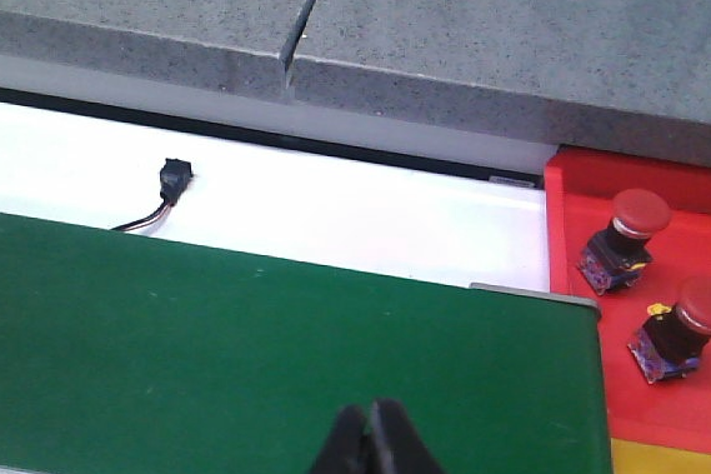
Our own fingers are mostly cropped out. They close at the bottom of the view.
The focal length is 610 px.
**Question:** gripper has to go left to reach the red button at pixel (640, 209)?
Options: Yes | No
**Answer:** No

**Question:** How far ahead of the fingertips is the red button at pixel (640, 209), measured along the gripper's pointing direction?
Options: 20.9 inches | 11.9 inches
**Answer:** 11.9 inches

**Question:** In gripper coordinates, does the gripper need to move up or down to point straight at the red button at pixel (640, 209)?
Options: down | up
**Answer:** down

